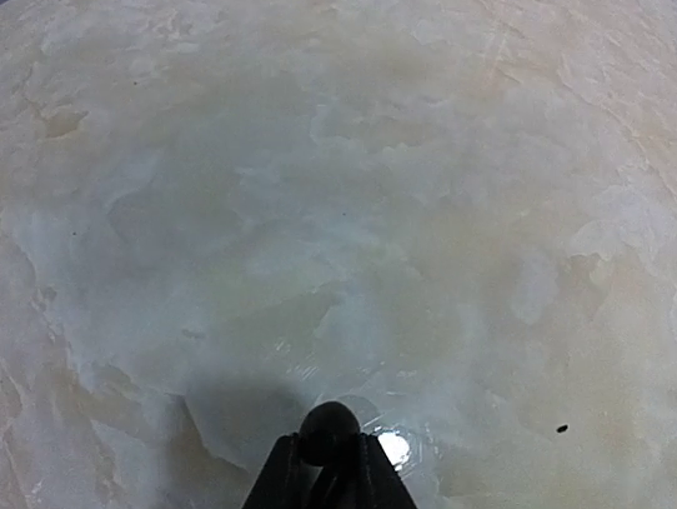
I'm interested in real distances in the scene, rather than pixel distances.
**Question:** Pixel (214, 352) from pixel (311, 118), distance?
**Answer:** 3.5 inches

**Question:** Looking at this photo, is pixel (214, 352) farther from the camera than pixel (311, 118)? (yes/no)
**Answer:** no

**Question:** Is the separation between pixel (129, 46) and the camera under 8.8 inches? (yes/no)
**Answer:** yes

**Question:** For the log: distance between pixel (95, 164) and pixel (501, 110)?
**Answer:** 6.3 inches

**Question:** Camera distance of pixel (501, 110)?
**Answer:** 6.2 inches

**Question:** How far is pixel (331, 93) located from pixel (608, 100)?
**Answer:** 5.3 inches

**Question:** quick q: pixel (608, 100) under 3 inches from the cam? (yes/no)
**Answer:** no

